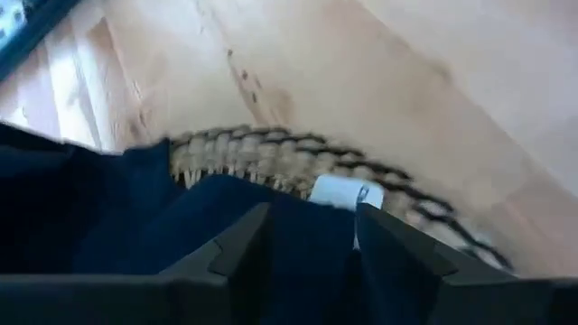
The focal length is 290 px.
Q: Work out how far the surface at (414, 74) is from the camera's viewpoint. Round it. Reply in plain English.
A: From where the picture was taken, the surface at (414, 74) is about 15 cm away.
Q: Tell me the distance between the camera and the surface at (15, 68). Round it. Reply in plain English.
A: The depth of the surface at (15, 68) is 36 cm.
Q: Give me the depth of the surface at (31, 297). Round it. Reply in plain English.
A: The image puts the surface at (31, 297) at a depth of 3 cm.
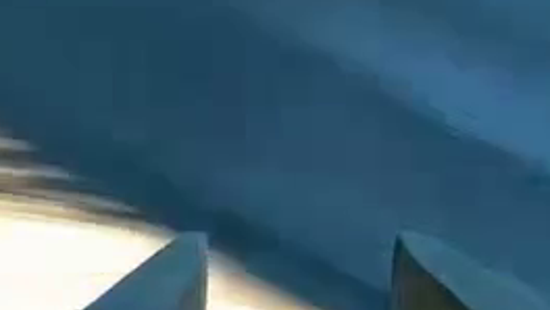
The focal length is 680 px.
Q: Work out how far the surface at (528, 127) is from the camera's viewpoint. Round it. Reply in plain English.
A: From where the picture was taken, the surface at (528, 127) is about 17 cm away.
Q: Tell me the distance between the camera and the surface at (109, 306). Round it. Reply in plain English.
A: The depth of the surface at (109, 306) is 8 cm.
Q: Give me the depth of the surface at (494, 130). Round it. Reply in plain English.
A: The image puts the surface at (494, 130) at a depth of 17 cm.
